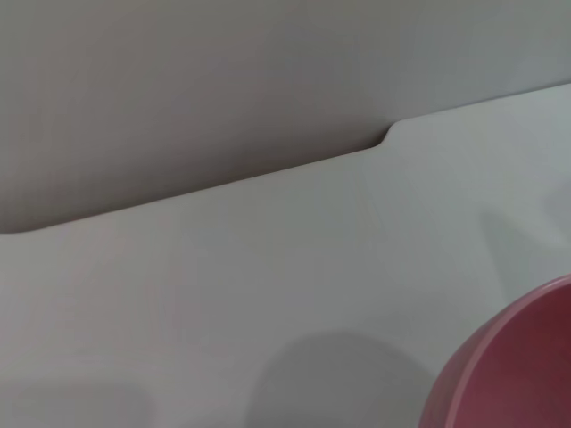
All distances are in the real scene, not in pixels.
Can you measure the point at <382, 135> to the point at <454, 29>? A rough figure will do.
113mm
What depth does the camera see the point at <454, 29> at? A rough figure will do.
462mm
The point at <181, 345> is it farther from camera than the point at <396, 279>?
Nope
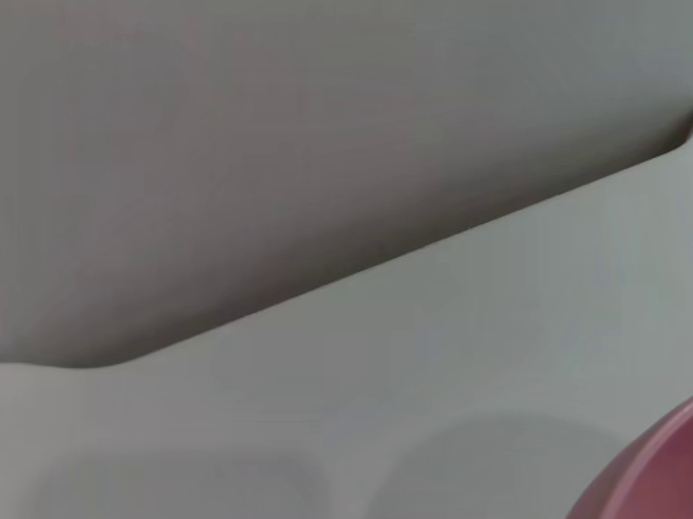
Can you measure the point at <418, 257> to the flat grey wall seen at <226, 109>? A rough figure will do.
124mm
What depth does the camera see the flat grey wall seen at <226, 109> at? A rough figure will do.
303mm
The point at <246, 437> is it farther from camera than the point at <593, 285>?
Nope
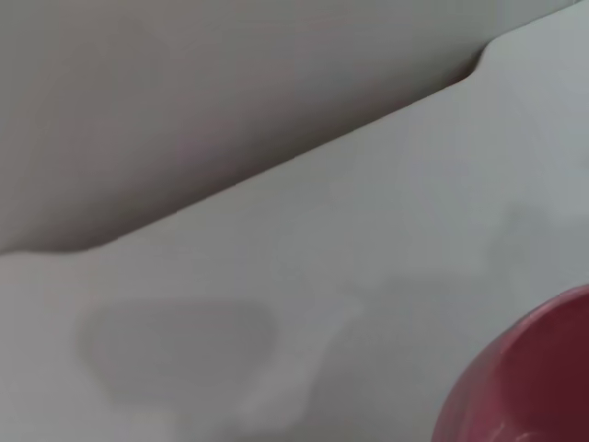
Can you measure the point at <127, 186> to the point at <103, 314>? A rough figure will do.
87mm
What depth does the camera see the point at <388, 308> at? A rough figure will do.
318mm
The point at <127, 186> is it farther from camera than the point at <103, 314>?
Yep
